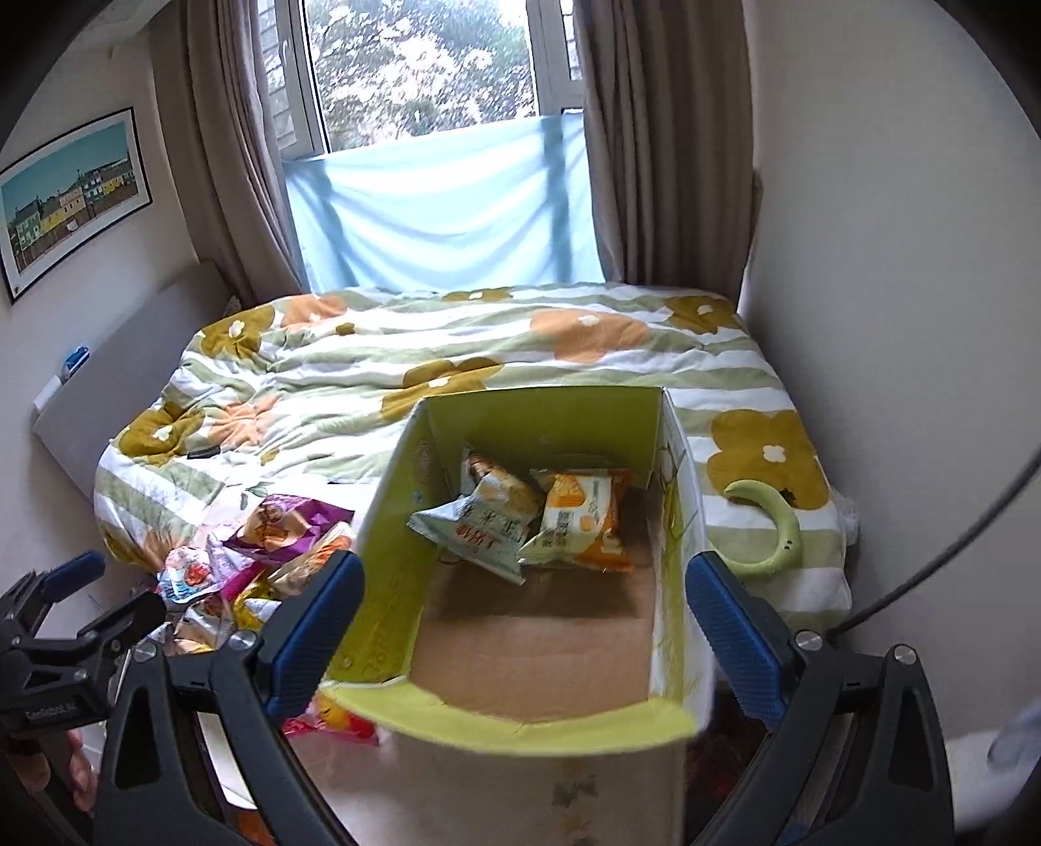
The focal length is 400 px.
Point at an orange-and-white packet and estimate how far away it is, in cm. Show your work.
Position in the image: (580, 518)
Opposite edges: (575, 470), (575, 564)
Span in the image = 564 − 470 = 94 px
Real span ≈ 9.1 cm
Depth = focal length × real span ÷ span in the image = 400 × 9.1 ÷ 94 = 38.7 cm
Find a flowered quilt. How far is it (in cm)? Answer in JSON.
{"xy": [309, 383], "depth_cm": 103.3}
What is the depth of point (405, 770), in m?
0.25
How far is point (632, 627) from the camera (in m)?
0.33
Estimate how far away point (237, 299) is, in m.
1.38
